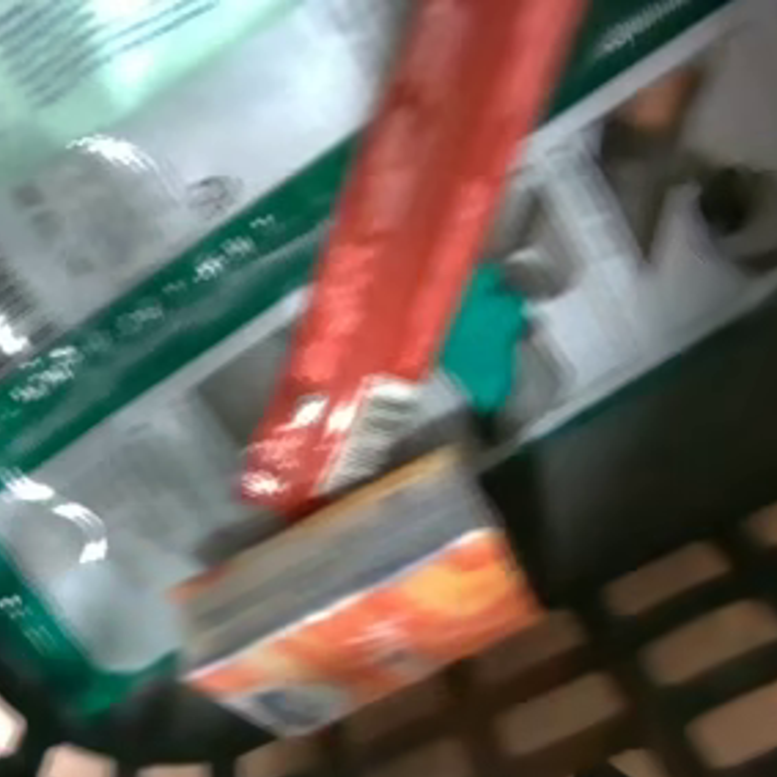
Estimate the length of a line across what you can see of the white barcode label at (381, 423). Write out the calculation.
True size ≈ 2.4 cm
Edge pixels: (356, 481), (399, 384)
Apparent size = √((399 - 356)² + (481 - 384)²) = 106 px
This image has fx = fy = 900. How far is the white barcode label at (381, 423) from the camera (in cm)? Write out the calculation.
Depth = focal length · true size / apparent size = 900 · 2.4 / 106 = 20.4 cm
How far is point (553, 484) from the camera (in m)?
0.215
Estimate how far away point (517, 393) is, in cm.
20.4
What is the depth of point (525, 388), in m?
0.203
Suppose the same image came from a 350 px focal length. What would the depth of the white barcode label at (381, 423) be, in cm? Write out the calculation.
Depth = focal length · true size / apparent size = 350 · 2.4 / 106 = 7.9 cm
